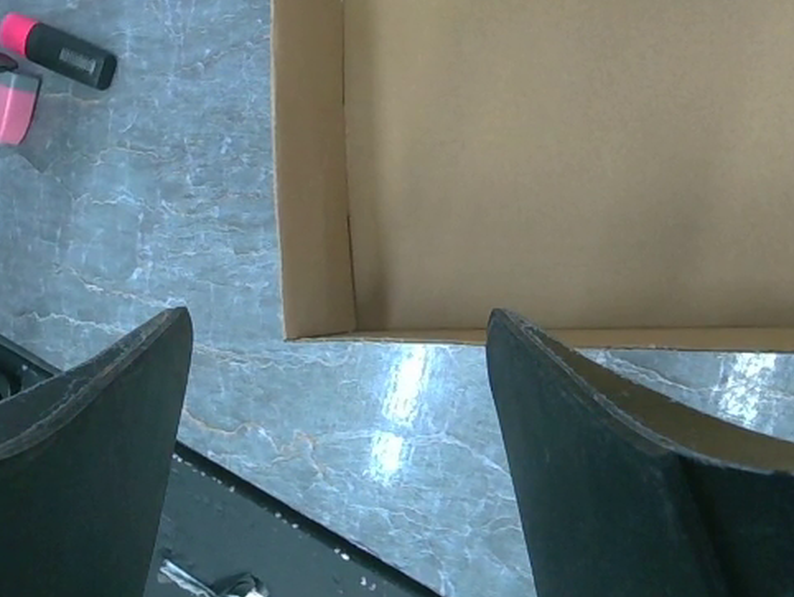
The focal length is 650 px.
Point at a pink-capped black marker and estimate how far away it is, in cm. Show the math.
Pixel: (55, 50)
Edges: (50, 68), (65, 31)
Size in pixels = sqrt((65 - 50)**2 + (68 - 31)**2) = 40 px
True size ~ 2.6 cm
Depth = focal length * true size / size in pixels = 650 * 2.6 / 40 = 42.2 cm
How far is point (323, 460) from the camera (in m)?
0.340
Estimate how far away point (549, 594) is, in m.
0.105
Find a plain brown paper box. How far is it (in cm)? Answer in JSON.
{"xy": [574, 66], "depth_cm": 28.6}
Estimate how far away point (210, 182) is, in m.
0.381
